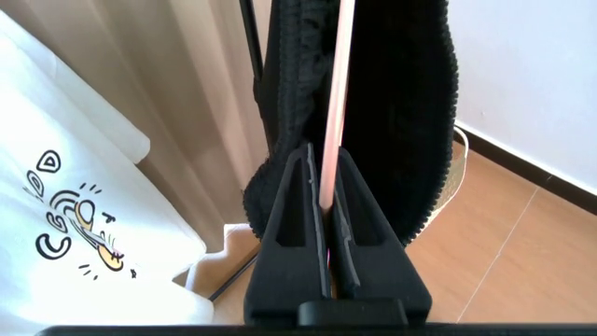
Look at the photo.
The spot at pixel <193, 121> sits 0.78m from the camera.
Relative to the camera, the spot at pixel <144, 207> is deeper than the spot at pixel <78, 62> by 0.14m.
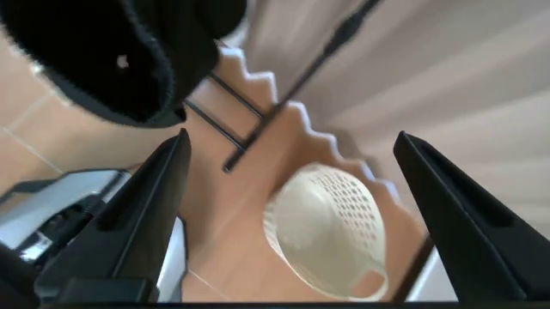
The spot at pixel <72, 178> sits 0.80m from the camera.
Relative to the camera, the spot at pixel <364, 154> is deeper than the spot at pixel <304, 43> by 0.22m.
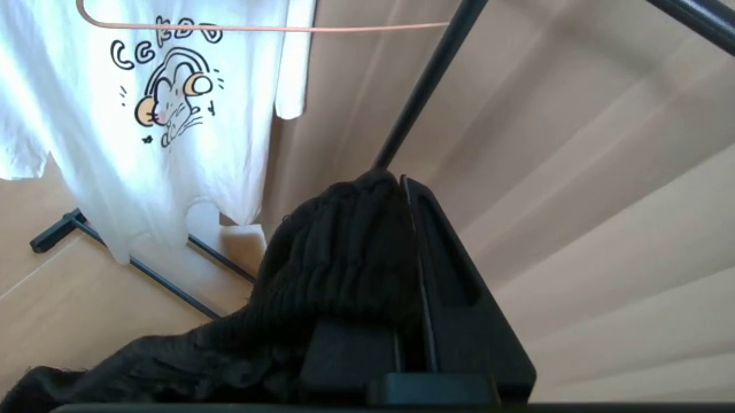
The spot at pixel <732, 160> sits 0.46m from the camera.
